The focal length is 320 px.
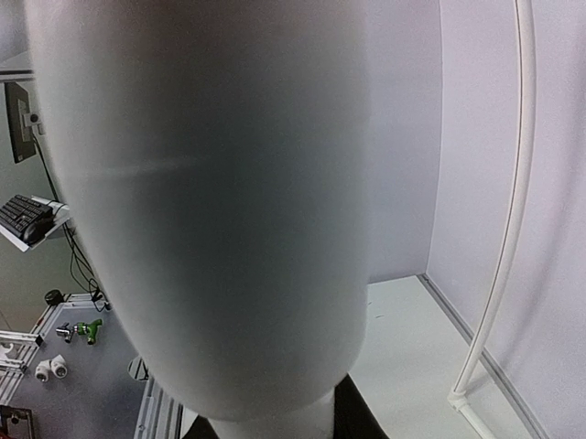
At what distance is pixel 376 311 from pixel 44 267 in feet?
5.04

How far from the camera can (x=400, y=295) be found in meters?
0.91

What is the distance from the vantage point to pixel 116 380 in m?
0.64

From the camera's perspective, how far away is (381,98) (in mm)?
770

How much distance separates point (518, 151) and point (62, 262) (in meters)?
1.68

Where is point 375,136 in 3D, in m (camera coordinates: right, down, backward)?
(0.244, -0.227, -0.812)

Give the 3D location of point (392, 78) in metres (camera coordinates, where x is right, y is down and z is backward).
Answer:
(0.285, -0.380, -0.751)

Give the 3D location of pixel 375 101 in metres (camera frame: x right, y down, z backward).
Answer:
(0.238, -0.316, -0.771)

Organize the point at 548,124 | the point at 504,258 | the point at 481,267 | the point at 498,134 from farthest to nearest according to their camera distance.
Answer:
1. the point at 481,267
2. the point at 498,134
3. the point at 548,124
4. the point at 504,258

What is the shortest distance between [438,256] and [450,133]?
15.43 inches

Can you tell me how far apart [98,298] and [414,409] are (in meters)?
0.97

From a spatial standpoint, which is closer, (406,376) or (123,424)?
(123,424)

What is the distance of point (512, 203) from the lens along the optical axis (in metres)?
0.35

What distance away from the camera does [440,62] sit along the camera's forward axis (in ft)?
2.44

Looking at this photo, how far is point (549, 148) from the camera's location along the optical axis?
0.44 m

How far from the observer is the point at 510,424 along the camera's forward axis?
1.449 feet

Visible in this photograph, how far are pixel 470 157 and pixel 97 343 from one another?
1.14 meters

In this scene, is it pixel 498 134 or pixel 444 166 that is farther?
pixel 444 166

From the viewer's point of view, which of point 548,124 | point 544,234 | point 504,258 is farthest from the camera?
point 544,234

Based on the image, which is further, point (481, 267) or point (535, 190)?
point (481, 267)

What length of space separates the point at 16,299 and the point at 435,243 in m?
2.09

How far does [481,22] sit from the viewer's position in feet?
1.76

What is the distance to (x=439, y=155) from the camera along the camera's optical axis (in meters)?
0.86
